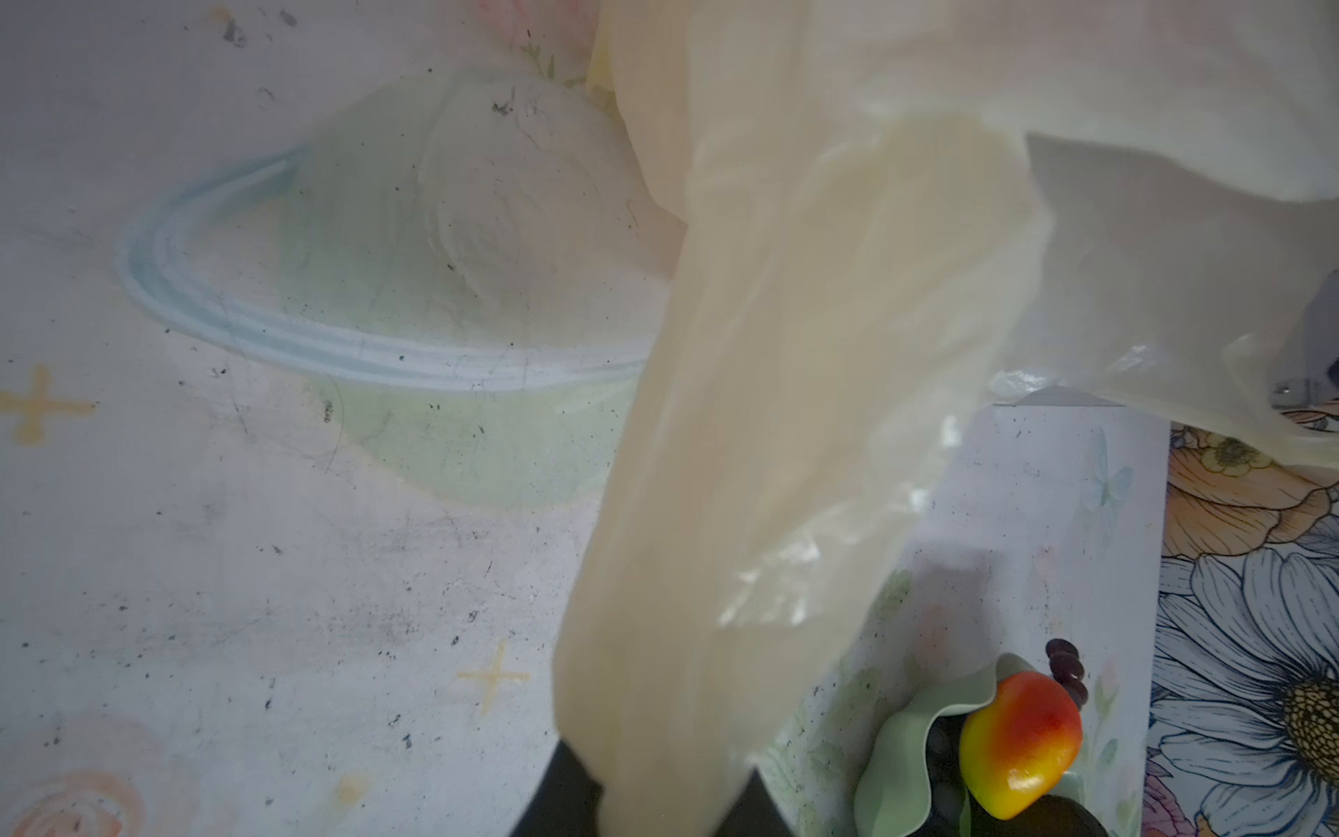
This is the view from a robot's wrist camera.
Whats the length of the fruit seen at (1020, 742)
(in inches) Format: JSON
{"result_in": 3.2}
